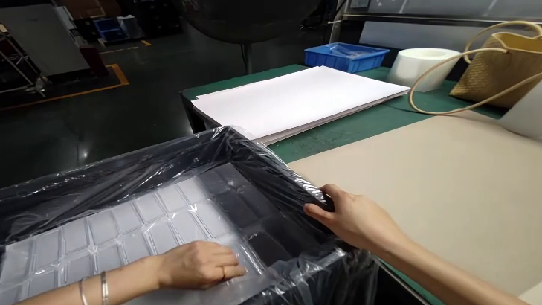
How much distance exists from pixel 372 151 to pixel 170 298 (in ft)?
1.524

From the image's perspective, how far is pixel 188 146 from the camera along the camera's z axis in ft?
1.520

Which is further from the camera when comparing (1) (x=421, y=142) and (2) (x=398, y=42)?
(2) (x=398, y=42)

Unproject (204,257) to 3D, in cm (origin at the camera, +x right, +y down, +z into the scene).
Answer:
(-8.5, 17.5, 29.1)

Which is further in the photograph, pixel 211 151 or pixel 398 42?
pixel 398 42

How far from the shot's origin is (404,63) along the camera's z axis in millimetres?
729

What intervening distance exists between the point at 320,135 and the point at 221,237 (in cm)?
35.0

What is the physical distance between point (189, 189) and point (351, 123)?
42.9 cm

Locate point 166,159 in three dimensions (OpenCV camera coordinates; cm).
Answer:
(-21.2, 2.0, 44.8)

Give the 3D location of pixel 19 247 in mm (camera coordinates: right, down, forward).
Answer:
(-476, 242, 373)

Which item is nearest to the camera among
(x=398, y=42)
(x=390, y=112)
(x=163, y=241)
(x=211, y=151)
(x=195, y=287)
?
(x=195, y=287)

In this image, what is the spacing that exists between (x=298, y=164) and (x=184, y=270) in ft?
0.947

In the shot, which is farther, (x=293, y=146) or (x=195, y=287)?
(x=293, y=146)

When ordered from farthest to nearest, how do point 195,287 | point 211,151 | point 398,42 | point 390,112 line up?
point 398,42
point 390,112
point 211,151
point 195,287

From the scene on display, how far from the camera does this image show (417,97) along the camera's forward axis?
2.432ft

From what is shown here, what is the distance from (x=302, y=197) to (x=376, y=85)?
1.736 feet

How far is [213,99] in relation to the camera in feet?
2.092

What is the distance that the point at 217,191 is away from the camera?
506 mm

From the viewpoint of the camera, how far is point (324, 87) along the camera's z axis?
684 mm

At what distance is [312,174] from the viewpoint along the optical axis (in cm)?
44.0

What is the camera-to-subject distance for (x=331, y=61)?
893mm

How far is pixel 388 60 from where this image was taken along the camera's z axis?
93.0 cm

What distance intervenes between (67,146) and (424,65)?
7.599ft
